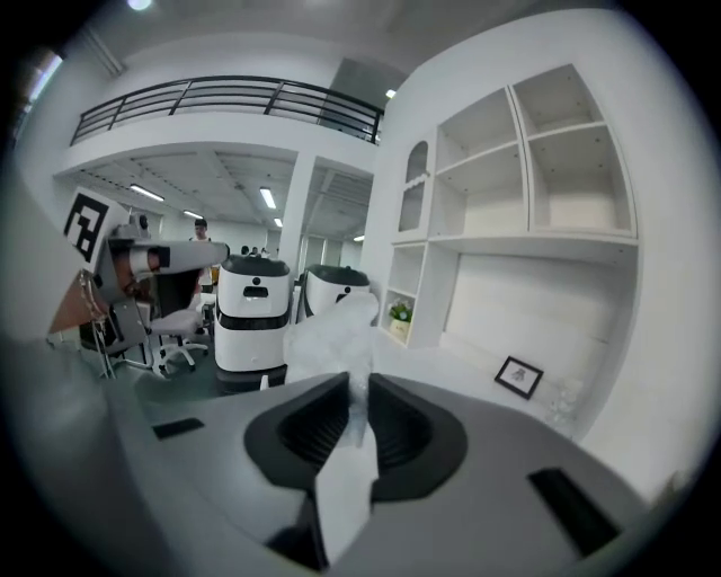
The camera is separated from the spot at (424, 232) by 703 mm.
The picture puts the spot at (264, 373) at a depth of 1153 mm.
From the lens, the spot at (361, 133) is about 2022 mm away.
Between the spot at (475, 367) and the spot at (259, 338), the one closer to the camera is the spot at (475, 367).
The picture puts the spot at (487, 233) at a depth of 450 mm.
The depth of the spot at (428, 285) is 737 mm.
